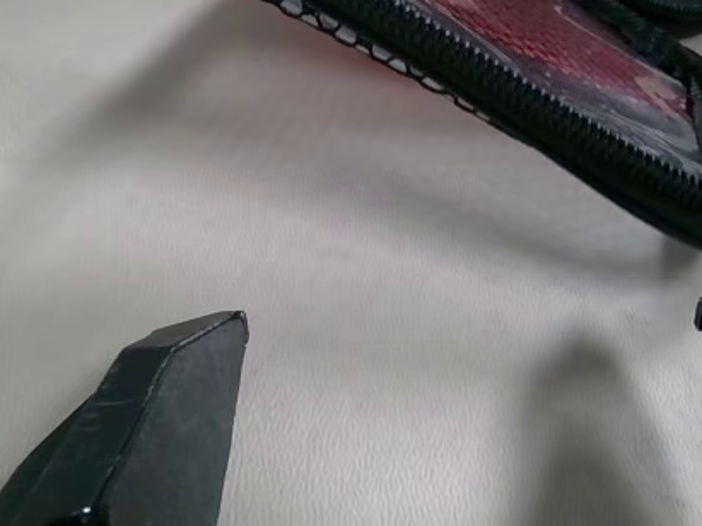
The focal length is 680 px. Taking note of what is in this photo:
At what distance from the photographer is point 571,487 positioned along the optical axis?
0.101 m

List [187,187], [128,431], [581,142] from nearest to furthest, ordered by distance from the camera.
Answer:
[128,431] < [581,142] < [187,187]

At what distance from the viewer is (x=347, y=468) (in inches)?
3.91

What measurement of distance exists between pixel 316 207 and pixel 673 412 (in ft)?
0.242

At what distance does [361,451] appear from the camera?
0.101m

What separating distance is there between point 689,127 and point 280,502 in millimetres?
103

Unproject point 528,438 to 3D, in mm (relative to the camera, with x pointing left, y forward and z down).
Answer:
(-28, 105, 28)

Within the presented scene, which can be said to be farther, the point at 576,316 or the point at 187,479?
the point at 576,316

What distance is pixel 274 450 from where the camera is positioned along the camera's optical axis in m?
0.100

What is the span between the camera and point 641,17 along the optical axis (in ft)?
0.575

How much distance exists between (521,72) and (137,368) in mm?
64

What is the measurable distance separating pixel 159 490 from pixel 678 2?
199 mm

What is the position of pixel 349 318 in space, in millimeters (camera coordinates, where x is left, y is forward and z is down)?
(0, 116, 9)

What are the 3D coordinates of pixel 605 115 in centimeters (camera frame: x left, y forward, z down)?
(-4.1, 10.4, -2.4)

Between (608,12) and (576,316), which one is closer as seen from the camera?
(576,316)

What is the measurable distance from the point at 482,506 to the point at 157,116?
9.9 cm

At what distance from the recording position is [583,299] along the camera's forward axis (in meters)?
0.124

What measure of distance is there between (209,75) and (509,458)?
103 millimetres

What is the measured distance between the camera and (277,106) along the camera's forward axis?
0.147 meters

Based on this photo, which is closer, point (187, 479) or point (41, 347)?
point (187, 479)

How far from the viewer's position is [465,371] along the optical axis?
11.2cm

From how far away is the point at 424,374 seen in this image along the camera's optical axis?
0.110 meters

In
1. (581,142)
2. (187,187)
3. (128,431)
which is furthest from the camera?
(187,187)
